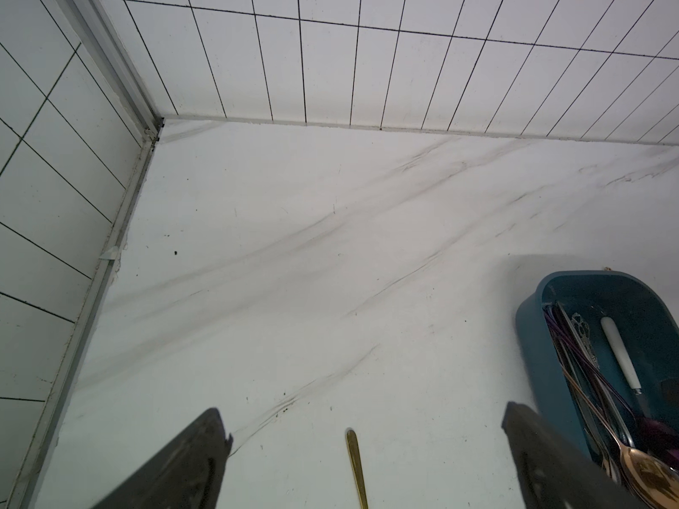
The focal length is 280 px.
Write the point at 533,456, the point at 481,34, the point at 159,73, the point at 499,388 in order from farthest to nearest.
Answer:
the point at 159,73
the point at 481,34
the point at 499,388
the point at 533,456

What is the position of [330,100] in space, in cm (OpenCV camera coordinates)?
(-1.2, -23.6, 47.0)

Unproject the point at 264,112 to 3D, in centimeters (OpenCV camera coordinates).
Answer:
(-12.2, -22.2, 48.5)

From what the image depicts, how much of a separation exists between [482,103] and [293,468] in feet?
1.832

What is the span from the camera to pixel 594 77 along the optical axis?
442 millimetres

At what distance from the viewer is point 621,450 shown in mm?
264

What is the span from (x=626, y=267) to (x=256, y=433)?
21.44 inches

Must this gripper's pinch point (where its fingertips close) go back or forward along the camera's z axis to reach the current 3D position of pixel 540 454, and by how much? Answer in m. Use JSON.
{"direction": "back", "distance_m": 0.024}

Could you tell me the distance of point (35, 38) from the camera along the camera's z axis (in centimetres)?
32.5

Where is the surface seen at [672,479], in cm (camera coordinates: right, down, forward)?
(30.5, 19.3, 23.9)

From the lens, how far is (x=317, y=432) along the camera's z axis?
28.7cm

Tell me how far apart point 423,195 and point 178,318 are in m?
0.359

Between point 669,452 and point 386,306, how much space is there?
30.3cm

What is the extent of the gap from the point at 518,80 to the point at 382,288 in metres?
0.395

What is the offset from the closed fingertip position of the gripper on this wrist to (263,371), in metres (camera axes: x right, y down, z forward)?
(-0.086, 0.066, 0.214)

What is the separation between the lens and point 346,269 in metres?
0.367

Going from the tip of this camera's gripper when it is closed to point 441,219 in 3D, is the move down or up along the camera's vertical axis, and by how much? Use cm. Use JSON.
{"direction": "up", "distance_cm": 10.0}

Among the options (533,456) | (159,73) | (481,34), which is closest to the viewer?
(533,456)

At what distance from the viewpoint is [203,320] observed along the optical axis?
329 millimetres

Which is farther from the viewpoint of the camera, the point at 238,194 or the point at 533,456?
the point at 238,194

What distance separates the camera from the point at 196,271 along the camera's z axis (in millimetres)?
354

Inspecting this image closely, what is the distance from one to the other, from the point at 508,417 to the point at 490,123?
1.800ft

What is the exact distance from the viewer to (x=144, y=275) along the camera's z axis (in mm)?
349

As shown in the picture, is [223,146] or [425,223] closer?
[425,223]

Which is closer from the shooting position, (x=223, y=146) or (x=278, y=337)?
(x=278, y=337)

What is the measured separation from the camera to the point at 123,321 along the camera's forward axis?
0.324m

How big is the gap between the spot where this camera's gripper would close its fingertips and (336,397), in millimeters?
226
